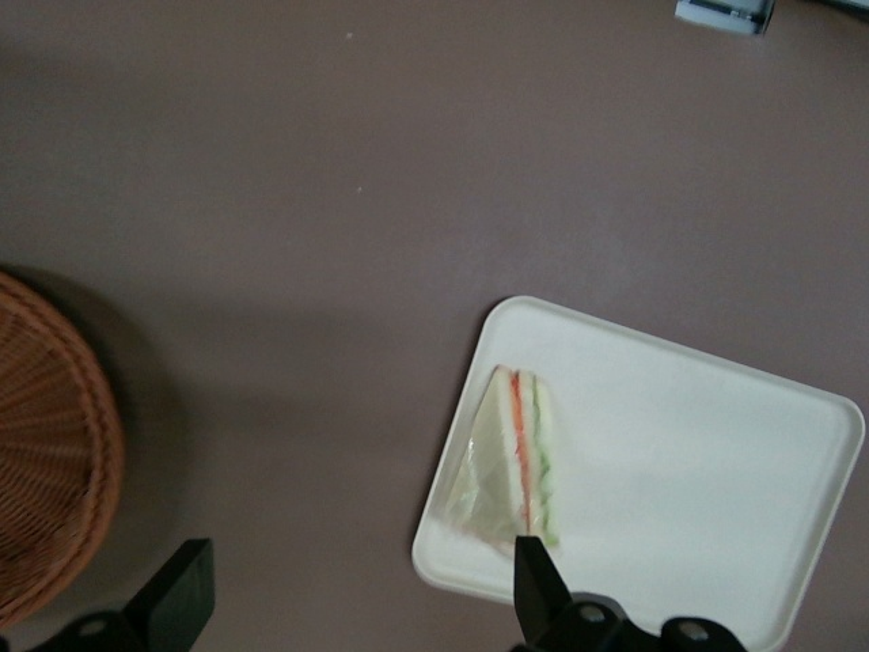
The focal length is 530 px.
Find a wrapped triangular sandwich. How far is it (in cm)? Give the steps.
Pixel: (511, 461)
Opposite edges: (493, 373), (502, 553)
Apparent span = √((502 − 493)² + (553 − 373)²) = 180 px
Real span ≈ 16.5 cm
Depth = focal length × real span / apparent span = 530 × 16.5 / 180 = 48.6 cm
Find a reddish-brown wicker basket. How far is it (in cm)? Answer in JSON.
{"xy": [48, 448], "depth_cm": 41.4}
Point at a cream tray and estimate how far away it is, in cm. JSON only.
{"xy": [706, 461], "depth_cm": 48.6}
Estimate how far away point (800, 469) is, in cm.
49.6
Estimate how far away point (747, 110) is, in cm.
45.6
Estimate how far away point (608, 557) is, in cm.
48.5
